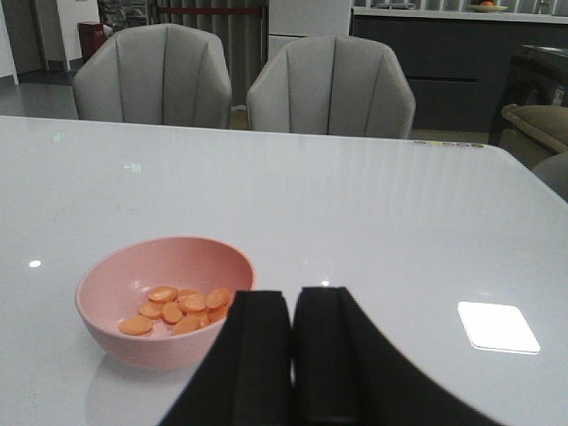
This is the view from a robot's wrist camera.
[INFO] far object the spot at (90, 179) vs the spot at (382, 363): The spot at (90, 179).
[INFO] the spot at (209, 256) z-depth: 39cm.
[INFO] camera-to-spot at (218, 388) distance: 8cm.
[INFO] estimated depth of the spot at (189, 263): 39cm.
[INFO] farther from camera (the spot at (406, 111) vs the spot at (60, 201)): The spot at (406, 111).
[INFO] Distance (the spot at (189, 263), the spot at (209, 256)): 2cm.
